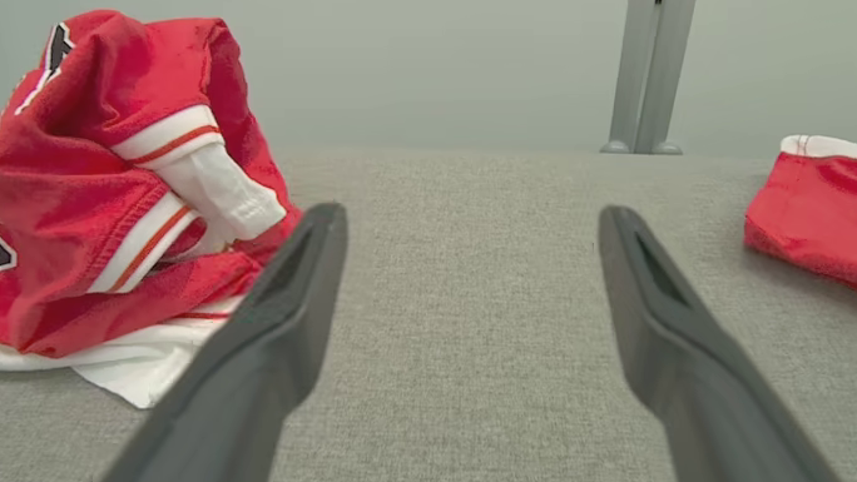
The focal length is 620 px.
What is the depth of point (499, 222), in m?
0.375
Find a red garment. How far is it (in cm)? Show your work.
Location: (128, 208)
Opposite edges: (35, 69), (128, 332)
Size in the image = √((128 - 35)² + (332 - 69)²) = 279 px
True size ≈ 11.8 cm
Depth = focal length · true size / size in the image = 620 · 11.8 / 279 = 26.2 cm
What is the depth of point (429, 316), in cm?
30.0
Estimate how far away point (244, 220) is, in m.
0.288
